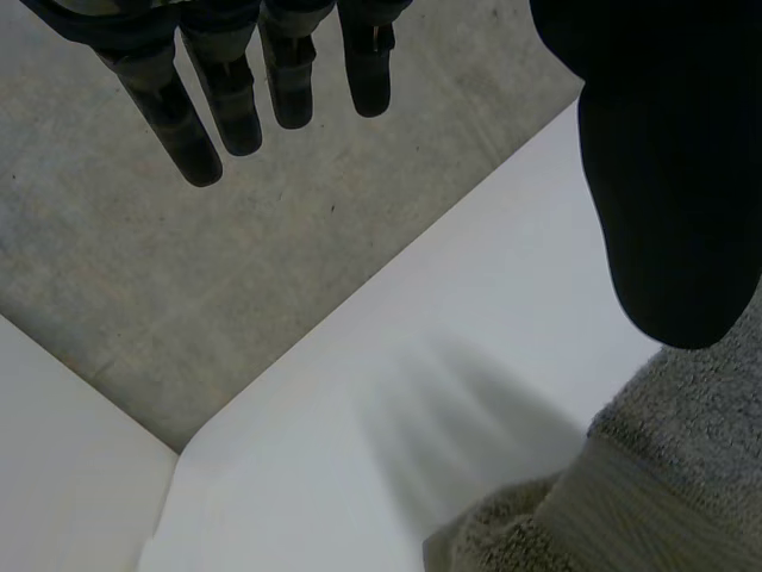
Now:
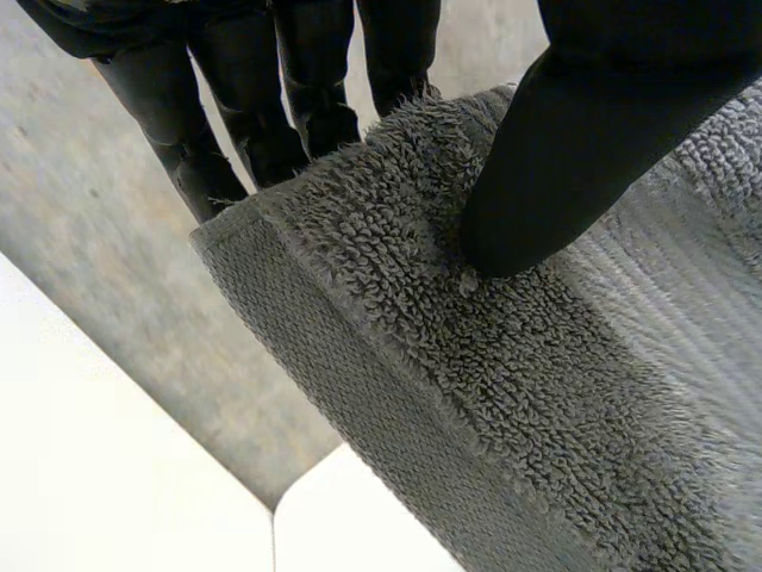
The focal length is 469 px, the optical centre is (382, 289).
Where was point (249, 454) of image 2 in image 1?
[148, 391]
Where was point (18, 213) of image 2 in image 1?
out of view
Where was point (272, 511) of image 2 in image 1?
[177, 454]
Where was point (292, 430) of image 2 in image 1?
[197, 362]
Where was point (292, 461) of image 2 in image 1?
[201, 399]
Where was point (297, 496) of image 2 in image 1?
[204, 436]
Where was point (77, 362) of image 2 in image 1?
out of view
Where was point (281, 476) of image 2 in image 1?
[190, 415]
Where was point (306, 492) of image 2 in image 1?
[213, 431]
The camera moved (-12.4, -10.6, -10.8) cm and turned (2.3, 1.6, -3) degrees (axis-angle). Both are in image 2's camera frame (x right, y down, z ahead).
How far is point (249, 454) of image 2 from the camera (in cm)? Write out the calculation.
Same point in image 1: (148, 391)
Lens distortion: small
Corrected for the turn = (148, 391) rotated by (-2.3, -1.6, 3) degrees = (123, 399)
Shift in x = 123 - 249 = -126 px
Pixels from centre = 123 - 382 = -259 px
Depth = (focal length * move right - pixels from centre * move ahead) / shift = (469 * (-12.4) - (-259) * (-10.8)) / (-126) = (-5815.6 - 2797.2) / (-126) = -8612.8 / (-126) = 68.4 cm
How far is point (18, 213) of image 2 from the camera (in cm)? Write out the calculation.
Same point in image 1: out of view, so can't triangulate
Depth by eye: about 54.7 cm
